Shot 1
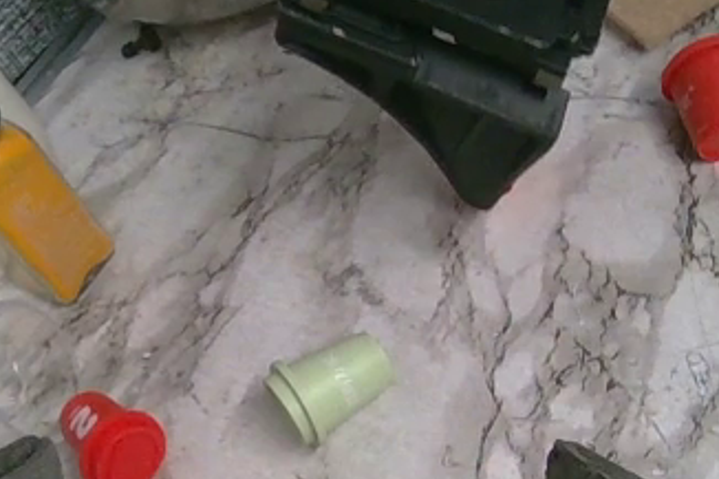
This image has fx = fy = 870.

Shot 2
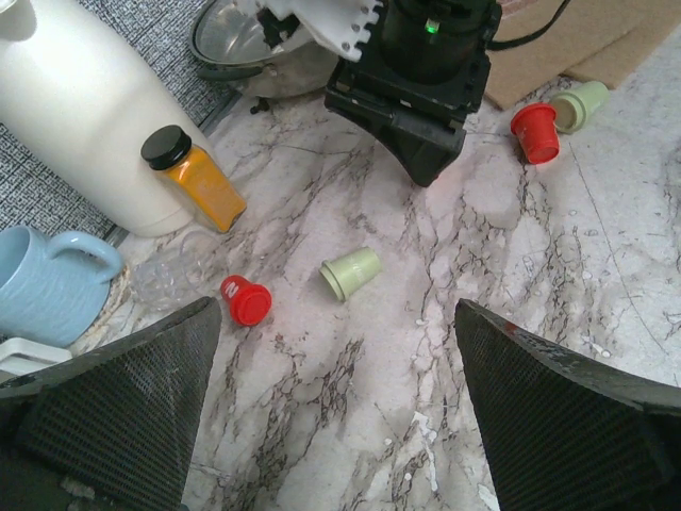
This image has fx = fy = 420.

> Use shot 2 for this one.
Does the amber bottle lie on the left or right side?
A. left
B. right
A
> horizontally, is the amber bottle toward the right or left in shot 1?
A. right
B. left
B
